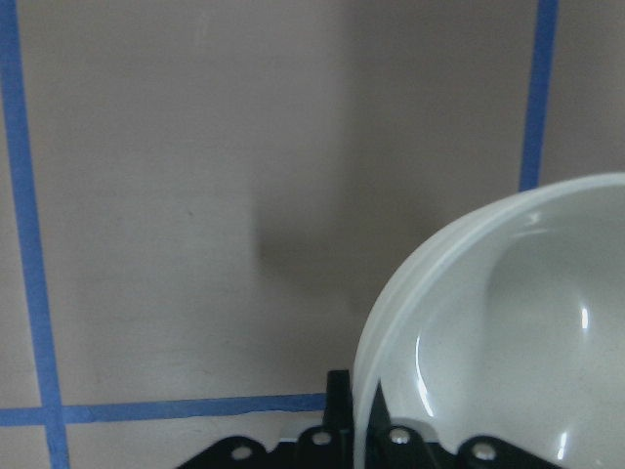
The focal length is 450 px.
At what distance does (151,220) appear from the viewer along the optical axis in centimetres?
21.5

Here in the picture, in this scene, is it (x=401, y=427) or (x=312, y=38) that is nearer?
(x=401, y=427)

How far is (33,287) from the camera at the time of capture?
21.7 centimetres

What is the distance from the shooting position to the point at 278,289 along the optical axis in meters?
0.226

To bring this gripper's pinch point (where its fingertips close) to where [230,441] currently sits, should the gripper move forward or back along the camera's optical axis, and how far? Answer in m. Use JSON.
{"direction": "back", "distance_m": 0.051}

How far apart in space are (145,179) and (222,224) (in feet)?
0.134

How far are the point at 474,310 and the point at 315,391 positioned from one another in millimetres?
92

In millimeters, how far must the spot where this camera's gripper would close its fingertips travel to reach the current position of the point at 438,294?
66

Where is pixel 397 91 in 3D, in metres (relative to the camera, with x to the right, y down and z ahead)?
(0.039, -0.068, 0.212)

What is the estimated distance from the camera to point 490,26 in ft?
0.686

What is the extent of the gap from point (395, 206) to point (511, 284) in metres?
0.063

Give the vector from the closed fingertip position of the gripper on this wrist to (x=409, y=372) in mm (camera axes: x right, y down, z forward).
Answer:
(30, 3, 41)

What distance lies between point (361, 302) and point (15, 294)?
0.168 m

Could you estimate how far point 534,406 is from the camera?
20.5cm

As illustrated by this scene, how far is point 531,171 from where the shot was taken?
22.4 cm

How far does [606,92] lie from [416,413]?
179 mm

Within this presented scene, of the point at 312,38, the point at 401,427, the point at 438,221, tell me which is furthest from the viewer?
the point at 438,221

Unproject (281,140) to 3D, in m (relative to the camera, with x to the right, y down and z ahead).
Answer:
(-0.016, -0.045, 0.212)

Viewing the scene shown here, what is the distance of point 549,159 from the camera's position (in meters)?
0.224

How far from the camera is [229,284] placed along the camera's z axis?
0.224m

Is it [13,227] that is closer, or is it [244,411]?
[13,227]

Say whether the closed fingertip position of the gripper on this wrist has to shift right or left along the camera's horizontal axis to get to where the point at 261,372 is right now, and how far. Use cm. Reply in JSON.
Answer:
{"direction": "left", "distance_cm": 4.0}

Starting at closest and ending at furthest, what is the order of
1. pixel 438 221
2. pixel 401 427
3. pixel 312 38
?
pixel 401 427 < pixel 312 38 < pixel 438 221

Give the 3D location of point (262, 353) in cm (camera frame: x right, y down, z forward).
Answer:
(-2.7, 6.0, 23.2)

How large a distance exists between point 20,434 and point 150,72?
19.3 cm

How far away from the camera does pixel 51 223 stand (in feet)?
0.695
